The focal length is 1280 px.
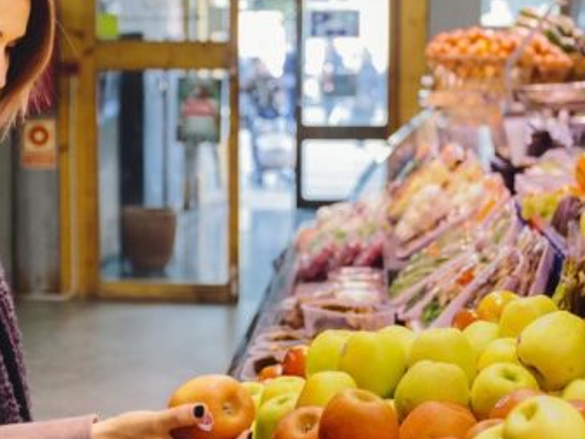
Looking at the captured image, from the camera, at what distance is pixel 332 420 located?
194cm

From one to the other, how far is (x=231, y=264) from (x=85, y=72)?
1.71 m

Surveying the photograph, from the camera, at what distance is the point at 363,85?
47.5ft

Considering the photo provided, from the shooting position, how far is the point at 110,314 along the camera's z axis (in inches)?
334

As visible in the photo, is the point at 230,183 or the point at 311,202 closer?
the point at 230,183

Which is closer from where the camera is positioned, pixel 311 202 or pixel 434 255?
pixel 434 255

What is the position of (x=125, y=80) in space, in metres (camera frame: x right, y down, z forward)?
(-1.25, -1.04, 9.58)

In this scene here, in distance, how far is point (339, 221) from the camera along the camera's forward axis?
5467 millimetres

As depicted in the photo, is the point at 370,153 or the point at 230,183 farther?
the point at 370,153

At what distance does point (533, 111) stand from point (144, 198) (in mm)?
4437

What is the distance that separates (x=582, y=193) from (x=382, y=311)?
2.46 ft

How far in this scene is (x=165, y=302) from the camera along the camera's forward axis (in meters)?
9.02

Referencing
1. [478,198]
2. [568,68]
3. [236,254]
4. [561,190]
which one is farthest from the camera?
[236,254]

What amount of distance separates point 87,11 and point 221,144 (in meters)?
1.42

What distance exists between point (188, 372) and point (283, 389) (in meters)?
4.46

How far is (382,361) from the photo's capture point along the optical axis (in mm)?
2221

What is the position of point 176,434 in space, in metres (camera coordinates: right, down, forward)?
(-0.15, 0.27, 1.63)

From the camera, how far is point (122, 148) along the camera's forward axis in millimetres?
9835

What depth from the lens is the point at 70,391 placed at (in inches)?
248

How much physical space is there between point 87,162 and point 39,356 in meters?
2.37

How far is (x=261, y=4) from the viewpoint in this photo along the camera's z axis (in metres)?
16.4

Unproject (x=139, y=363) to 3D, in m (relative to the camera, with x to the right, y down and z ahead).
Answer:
(-0.83, 0.79, 6.98)

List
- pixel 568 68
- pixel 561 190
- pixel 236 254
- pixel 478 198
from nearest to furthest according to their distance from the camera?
pixel 561 190 < pixel 478 198 < pixel 568 68 < pixel 236 254
